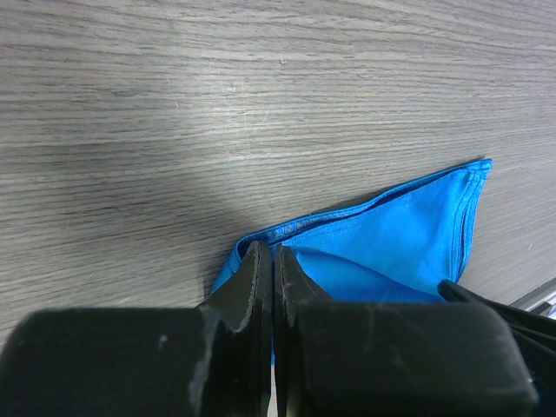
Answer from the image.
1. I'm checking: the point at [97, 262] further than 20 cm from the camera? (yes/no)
No
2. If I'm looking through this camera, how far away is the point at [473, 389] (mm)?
29 mm
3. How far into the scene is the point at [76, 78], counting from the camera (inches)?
3.6 in
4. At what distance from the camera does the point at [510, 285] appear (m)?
0.394 m
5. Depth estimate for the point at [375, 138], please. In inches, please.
6.5 in
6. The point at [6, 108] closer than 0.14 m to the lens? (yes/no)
Yes
